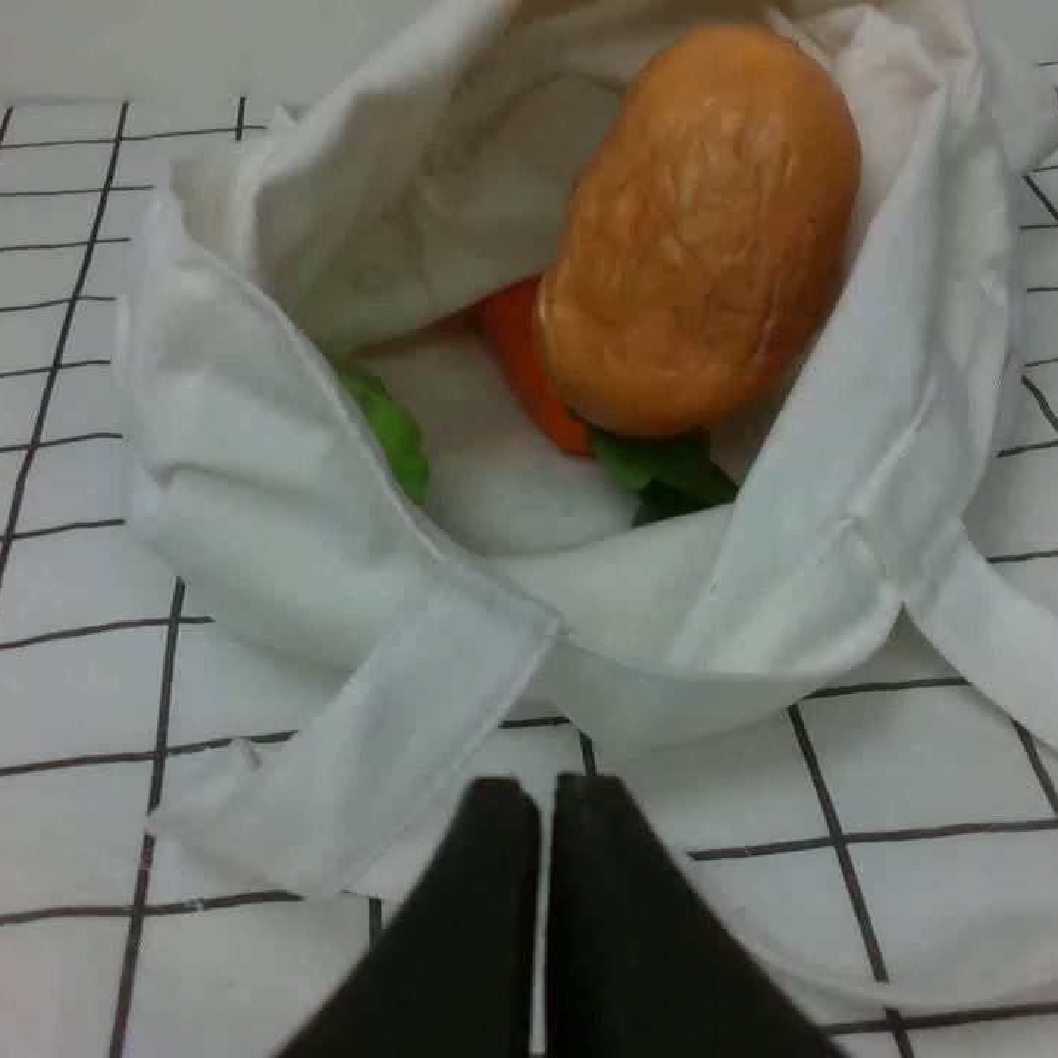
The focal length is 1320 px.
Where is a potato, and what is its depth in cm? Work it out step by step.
Pixel: (700, 221)
Opposite edges: (579, 184), (839, 290)
Apparent size = sqrt((839 - 579)^2 + (290 - 184)^2) = 281 px
True size: about 6.3 cm
Depth = focal length * true size / apparent size = 1320 * 6.3 / 281 = 29.6 cm
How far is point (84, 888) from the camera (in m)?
0.273
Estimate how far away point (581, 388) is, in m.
0.304
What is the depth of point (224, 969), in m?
0.259
